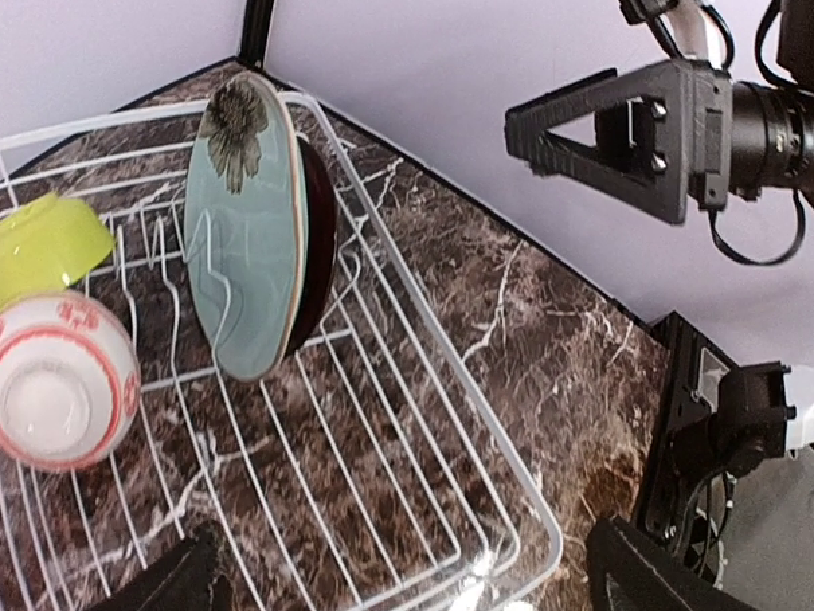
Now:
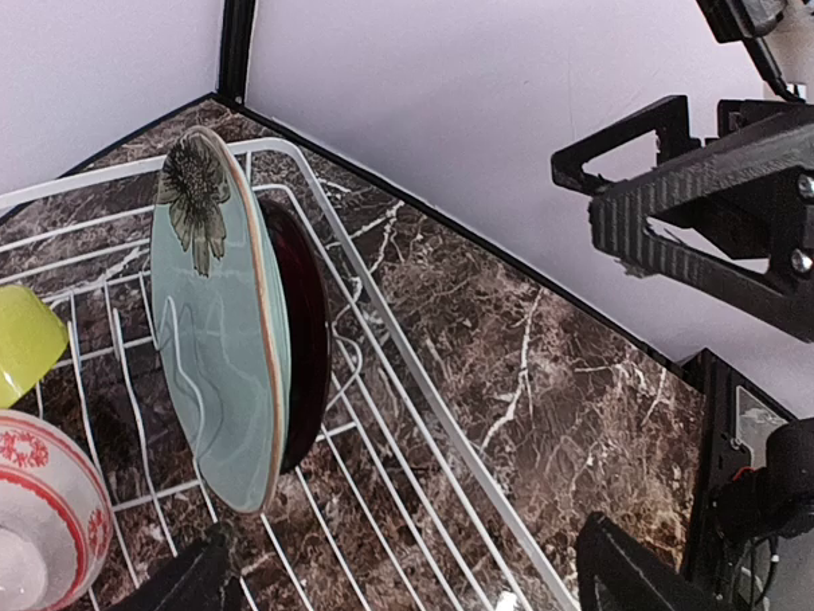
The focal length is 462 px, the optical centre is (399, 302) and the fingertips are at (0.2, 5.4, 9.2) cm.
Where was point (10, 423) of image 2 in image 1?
[67, 297]
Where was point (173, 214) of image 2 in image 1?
[211, 146]
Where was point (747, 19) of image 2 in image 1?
[641, 4]
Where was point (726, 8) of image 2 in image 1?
out of view
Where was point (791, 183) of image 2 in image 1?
[648, 109]
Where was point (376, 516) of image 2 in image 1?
[365, 412]
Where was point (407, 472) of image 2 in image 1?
[396, 374]
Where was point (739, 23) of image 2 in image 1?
[635, 7]
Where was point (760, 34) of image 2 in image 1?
[655, 16]
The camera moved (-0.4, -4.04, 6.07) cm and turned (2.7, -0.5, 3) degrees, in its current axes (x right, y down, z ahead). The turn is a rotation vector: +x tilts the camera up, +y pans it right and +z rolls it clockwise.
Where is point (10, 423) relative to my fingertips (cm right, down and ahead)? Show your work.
Match in image 1: (67, 297)
Lens distortion: too large to triangulate
Depth ≈ 15.9 cm
Right of the camera ≈ -18.5 cm
Down from the camera ≈ 5.7 cm
Offset = (right, down, depth) - fingertips = (-18.5, 5.7, 15.9) - (0.2, 5.4, 9.2) = (-18.7, 0.3, 6.7) cm
Between the fingers? no
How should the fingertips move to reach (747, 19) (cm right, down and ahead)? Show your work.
Match in image 1: (641, 4)
Lens distortion: too large to triangulate
Depth ≈ 10.5 cm
Right of the camera ≈ 11.9 cm
Down from the camera ≈ -9.7 cm
Offset = (right, down, depth) - fingertips = (11.9, -9.7, 10.5) - (0.2, 5.4, 9.2) = (11.7, -15.1, 1.3) cm
Between the fingers? no
